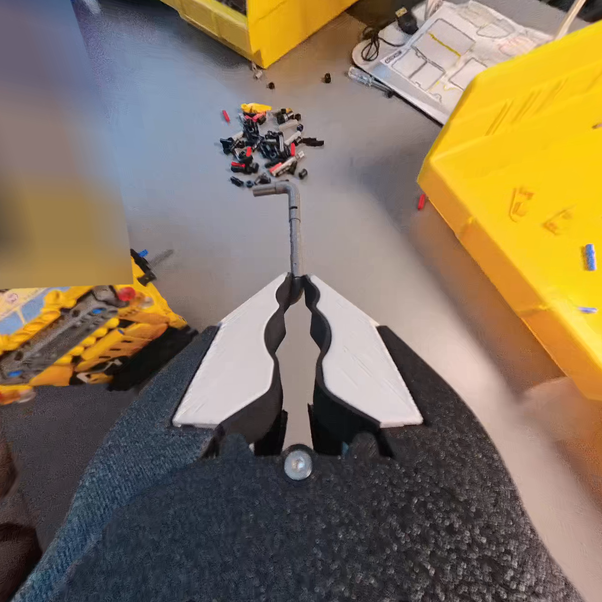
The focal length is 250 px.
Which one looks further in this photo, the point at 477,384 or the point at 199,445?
the point at 477,384

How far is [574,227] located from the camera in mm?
223

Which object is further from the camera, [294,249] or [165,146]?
[165,146]

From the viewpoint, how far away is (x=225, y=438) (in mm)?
59

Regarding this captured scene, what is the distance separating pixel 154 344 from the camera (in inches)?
7.41

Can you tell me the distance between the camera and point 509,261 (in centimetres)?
17.1

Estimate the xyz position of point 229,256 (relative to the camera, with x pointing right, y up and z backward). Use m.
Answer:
(-0.070, 0.043, -0.248)

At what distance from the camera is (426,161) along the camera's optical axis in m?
0.204

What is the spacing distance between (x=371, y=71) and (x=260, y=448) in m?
0.422

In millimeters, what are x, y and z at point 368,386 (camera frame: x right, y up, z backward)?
(19, -25, -72)

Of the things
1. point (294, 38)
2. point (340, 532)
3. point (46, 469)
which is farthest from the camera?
point (294, 38)

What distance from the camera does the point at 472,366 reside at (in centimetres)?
20.0

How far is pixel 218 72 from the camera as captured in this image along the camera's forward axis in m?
0.336

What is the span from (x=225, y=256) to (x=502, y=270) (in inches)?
9.04

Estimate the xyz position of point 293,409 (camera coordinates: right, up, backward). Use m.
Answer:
(-0.006, -0.086, -0.200)

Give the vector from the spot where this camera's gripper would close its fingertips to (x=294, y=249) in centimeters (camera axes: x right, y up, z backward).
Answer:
(-0.4, 1.7, -0.2)

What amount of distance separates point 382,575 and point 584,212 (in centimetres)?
33.0

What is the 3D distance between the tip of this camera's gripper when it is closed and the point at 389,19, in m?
0.422

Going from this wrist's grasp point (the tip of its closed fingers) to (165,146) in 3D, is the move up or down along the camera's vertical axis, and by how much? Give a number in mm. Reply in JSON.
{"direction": "up", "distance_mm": 170}

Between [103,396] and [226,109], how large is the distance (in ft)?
1.124

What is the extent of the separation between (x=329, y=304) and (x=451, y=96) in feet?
1.056

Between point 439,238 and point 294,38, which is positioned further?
point 294,38

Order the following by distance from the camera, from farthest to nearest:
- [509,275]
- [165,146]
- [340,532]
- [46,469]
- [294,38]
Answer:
[294,38]
[165,146]
[46,469]
[509,275]
[340,532]

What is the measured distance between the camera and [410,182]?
259 millimetres

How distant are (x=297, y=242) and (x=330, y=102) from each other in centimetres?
25.3

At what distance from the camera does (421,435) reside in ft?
0.199

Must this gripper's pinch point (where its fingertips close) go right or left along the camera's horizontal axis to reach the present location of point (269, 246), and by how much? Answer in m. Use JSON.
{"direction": "left", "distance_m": 0.031}
